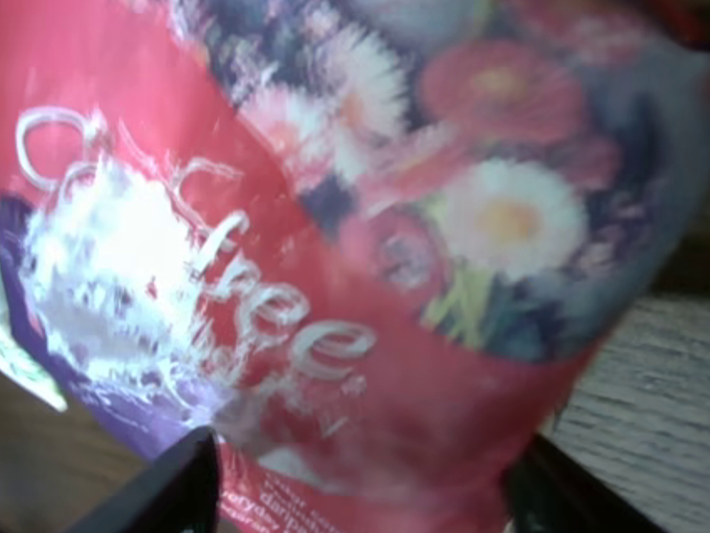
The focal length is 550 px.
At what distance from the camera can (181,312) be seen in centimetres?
9.5

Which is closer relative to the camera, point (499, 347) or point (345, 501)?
point (499, 347)

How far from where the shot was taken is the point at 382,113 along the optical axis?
2.88 inches

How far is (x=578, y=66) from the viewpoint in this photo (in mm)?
64

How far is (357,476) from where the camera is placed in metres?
0.095

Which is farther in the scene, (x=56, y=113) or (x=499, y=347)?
(x=56, y=113)

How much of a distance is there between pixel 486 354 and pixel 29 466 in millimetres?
365

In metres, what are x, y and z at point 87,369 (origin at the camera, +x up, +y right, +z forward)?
(-0.021, -0.055, 0.113)

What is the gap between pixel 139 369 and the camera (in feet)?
0.344

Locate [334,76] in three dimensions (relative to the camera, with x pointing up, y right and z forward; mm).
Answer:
(26, -3, 73)

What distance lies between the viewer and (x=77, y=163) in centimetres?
9.7

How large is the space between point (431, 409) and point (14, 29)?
97 millimetres

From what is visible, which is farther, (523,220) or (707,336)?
(707,336)

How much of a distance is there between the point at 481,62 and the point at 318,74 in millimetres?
22

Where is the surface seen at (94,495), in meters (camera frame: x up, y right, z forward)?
(-0.127, -0.144, 0.303)

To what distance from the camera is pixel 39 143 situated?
10.0cm

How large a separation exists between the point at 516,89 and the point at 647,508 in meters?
0.110

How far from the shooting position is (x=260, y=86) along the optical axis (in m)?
0.077

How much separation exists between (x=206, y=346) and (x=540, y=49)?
2.74 inches

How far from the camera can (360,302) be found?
3.27 inches

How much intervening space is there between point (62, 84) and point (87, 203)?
21mm
